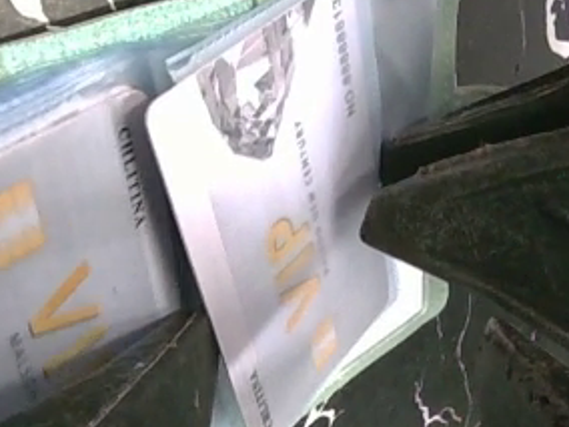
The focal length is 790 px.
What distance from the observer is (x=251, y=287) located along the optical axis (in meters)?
0.148

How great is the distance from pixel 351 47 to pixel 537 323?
6.4 cm

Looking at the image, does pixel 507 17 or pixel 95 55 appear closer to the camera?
pixel 95 55

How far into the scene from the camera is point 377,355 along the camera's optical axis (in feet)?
0.676

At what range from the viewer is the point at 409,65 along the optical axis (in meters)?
0.168

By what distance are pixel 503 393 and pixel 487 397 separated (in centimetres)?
1.6

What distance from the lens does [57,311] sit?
122 millimetres

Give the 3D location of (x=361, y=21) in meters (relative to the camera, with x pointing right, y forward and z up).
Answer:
(0.015, 0.153, 0.037)

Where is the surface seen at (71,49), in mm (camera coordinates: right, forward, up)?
(-32, 121, 25)

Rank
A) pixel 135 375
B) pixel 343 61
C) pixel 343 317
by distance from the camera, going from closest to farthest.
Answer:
pixel 135 375 < pixel 343 61 < pixel 343 317

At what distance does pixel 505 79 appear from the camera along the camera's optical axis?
20.9 centimetres

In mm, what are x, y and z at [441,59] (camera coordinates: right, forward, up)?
(36, 176, 35)

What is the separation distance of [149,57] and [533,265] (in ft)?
0.261

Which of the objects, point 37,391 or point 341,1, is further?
point 341,1

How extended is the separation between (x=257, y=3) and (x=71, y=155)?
4.5 centimetres

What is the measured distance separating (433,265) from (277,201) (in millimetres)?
33

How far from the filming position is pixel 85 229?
0.121 meters

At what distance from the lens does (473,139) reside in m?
0.164

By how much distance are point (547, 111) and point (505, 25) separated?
0.049 m

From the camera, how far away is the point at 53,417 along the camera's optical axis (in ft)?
0.310

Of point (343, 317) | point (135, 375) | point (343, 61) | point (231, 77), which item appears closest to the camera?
point (135, 375)

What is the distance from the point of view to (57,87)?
115 millimetres
